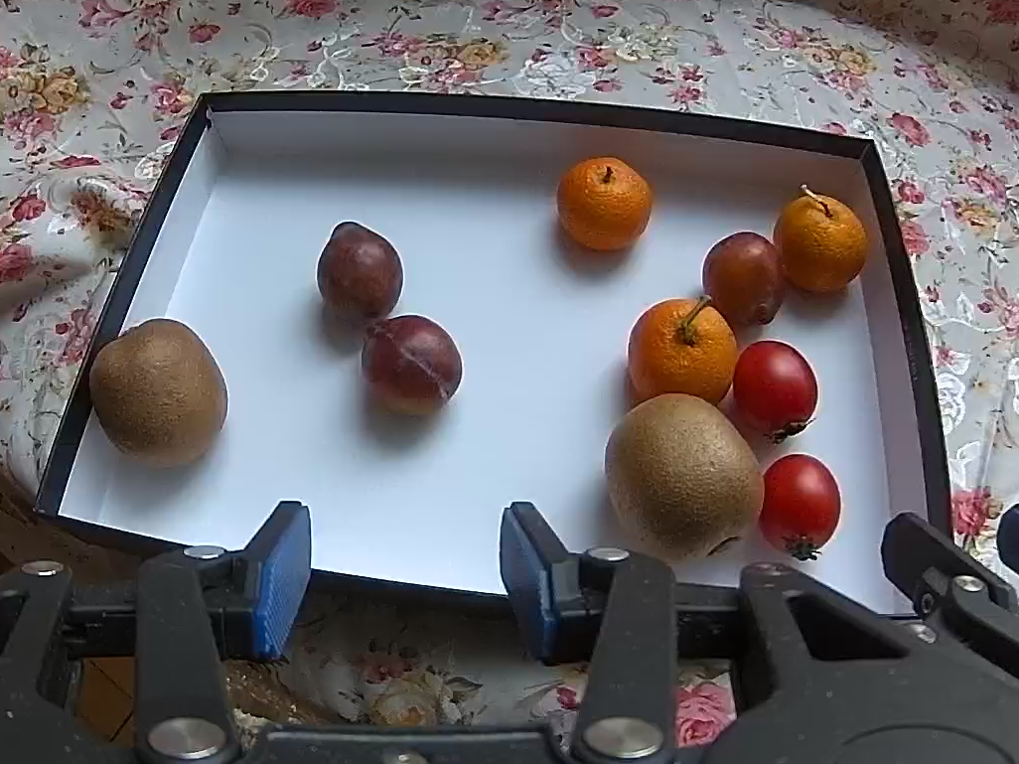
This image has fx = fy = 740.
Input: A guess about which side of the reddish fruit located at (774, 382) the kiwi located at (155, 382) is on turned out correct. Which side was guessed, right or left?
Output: left
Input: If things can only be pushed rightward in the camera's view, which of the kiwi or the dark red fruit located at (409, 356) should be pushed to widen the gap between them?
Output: the dark red fruit
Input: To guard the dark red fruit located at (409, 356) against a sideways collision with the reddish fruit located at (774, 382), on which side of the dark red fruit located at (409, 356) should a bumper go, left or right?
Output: right
